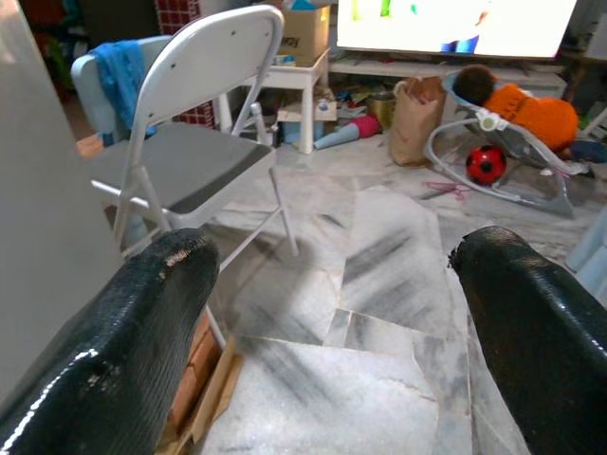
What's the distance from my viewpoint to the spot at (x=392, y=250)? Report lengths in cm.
129.8

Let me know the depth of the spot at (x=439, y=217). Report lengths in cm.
144.8

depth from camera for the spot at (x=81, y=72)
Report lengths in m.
0.857

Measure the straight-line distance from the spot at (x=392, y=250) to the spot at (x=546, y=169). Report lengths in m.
0.698

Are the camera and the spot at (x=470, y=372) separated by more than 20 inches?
Yes

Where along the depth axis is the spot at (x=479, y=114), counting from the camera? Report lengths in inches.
57.5

